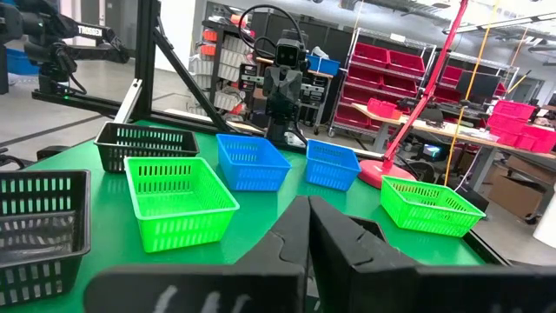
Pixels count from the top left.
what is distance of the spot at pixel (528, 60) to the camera 414.7 cm.
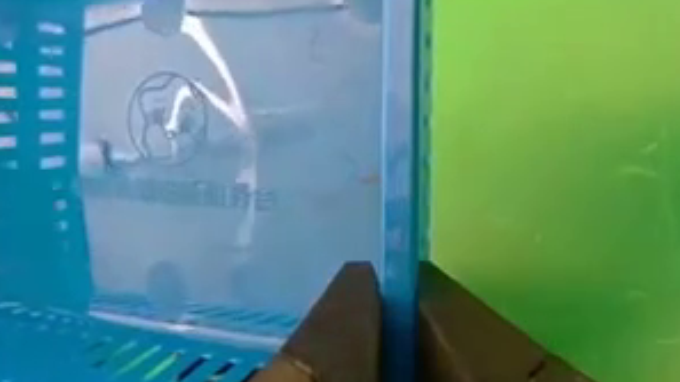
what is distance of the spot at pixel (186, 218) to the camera 19.2 cm.
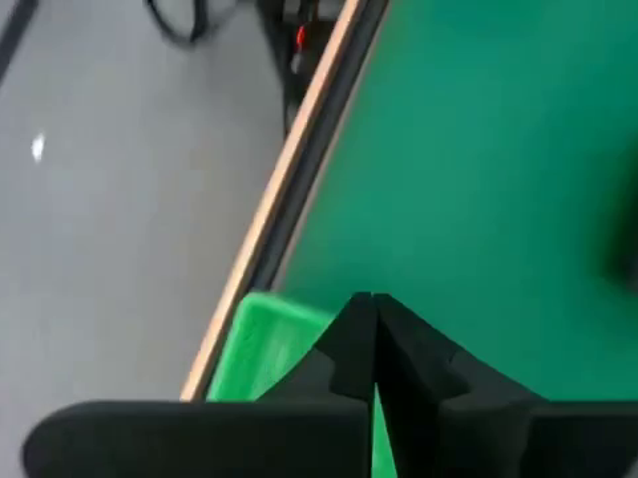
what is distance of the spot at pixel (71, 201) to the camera 121.6 cm.
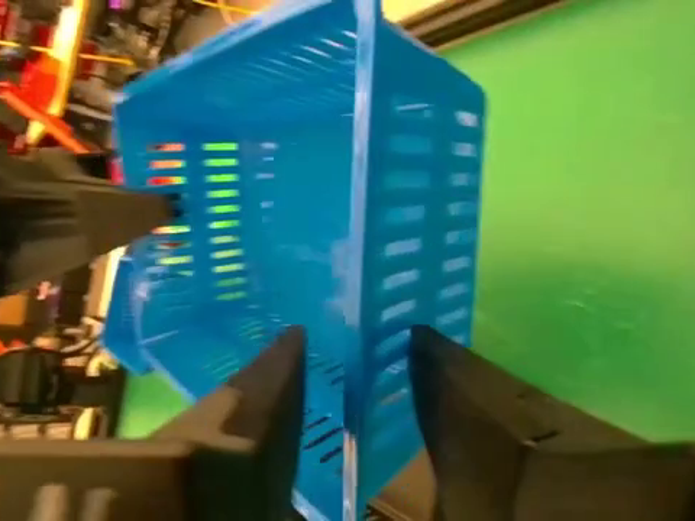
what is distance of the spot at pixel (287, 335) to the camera 9.8 cm.
